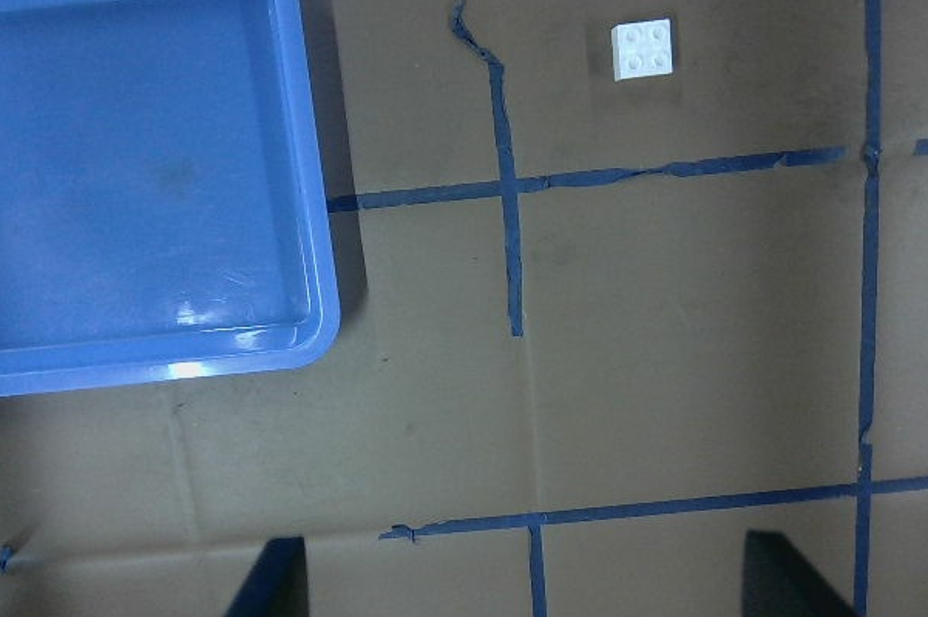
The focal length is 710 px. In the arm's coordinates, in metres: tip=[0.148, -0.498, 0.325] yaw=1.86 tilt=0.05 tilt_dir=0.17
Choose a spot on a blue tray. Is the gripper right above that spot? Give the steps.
Blue tray: pixel (150, 241)
Spot straight below the gripper: (490, 307)
Gap right in the image ≈ -0.226 m
Gap up in the image ≈ 0.050 m
Image right, in the arm's axes = (cos(yaw), sin(yaw)) = (cos(1.86), sin(1.86)) = (-0.285, 0.958)
Image up, in the arm's axes = (-sin(yaw), cos(yaw)) = (-0.958, -0.285)
Move = gap right * image right + gap up * image up = -0.226 * (-0.285, 0.958) + 0.050 * (-0.958, -0.285) = (0.017, -0.231) m
New position = tip + move = (0.148, -0.498) + (0.017, -0.231) = (0.165, -0.729) m
Length of the move = sqrt(0.017^2 + (-0.231)^2) = 0.232 m
Lined up (within 0.02 m)? 0.232 >= 0.02, so no
